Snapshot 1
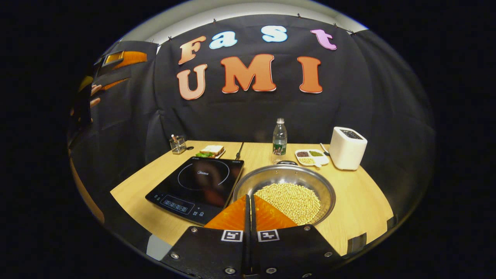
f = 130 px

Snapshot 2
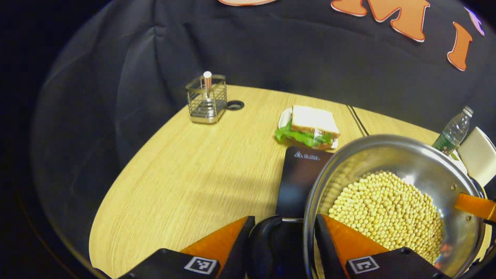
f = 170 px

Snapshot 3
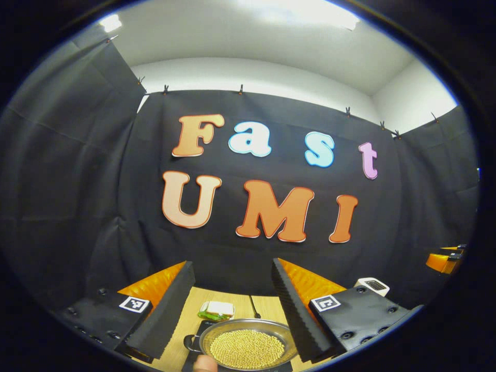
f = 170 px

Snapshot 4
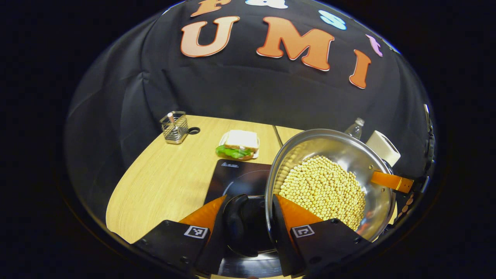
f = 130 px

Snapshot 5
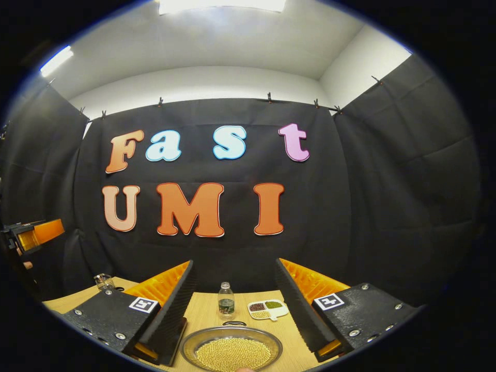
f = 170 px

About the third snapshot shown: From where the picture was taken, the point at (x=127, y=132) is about 31.2 in away.
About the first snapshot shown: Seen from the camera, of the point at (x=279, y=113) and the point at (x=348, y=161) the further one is the point at (x=279, y=113).
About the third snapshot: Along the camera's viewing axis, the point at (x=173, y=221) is 30.3 in out.
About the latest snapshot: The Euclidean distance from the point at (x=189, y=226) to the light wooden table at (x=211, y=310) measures 19.3 in.
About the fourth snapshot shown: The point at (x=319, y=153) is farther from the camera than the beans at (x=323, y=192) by 2.0 in.
